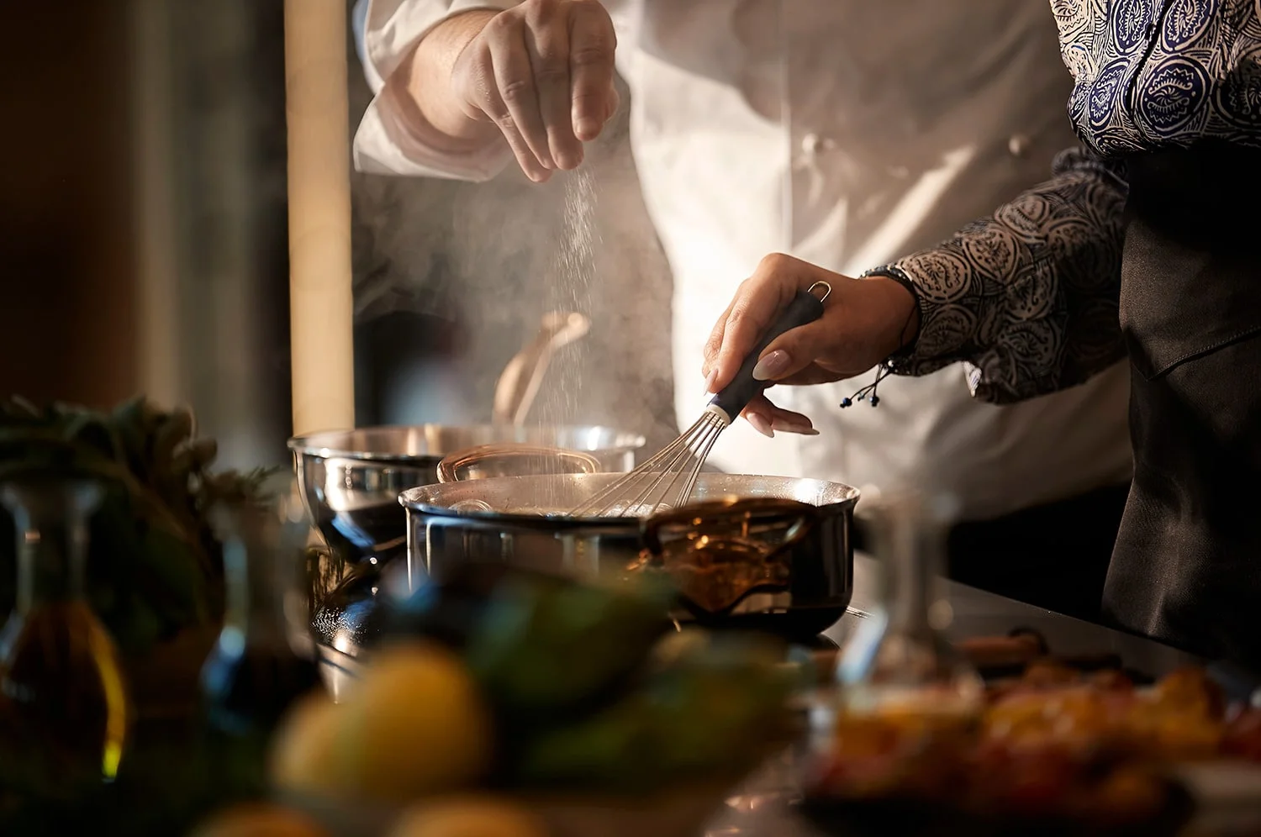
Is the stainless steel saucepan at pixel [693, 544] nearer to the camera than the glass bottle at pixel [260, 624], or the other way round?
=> glass bottle
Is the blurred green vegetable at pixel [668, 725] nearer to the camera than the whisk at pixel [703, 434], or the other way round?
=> blurred green vegetable
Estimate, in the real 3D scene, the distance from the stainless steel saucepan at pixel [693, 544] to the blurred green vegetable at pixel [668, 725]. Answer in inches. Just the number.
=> 10.7
